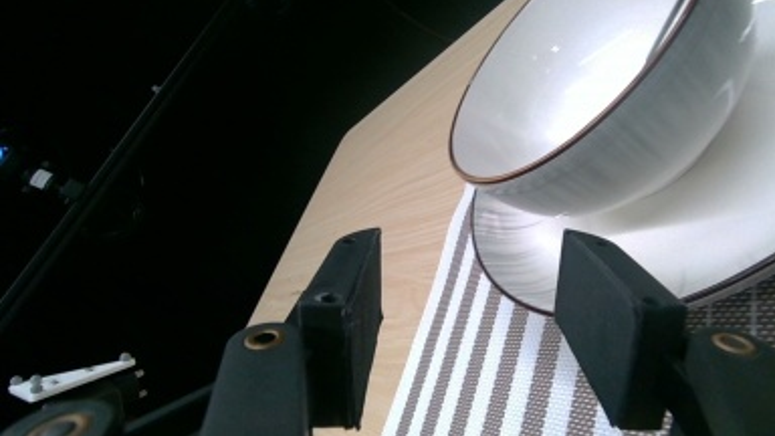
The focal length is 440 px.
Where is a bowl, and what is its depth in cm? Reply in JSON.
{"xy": [586, 73], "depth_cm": 20.3}
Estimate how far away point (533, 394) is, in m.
0.186
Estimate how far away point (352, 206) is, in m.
0.547
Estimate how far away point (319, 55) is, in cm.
147.8
